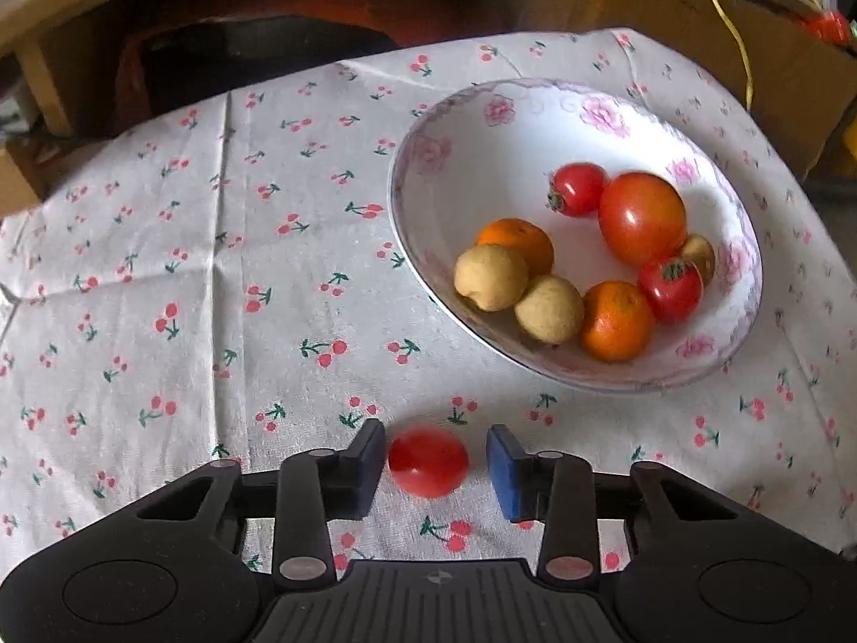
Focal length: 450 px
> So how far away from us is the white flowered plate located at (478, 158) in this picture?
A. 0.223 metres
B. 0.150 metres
A.
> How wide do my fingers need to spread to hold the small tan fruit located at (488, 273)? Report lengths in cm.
2.7 centimetres
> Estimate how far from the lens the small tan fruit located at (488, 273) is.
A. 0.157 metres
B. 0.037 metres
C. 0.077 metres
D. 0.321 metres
A.
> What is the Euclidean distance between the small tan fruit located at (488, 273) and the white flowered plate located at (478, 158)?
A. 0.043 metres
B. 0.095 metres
B.
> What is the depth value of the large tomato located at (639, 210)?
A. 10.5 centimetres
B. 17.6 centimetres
B.
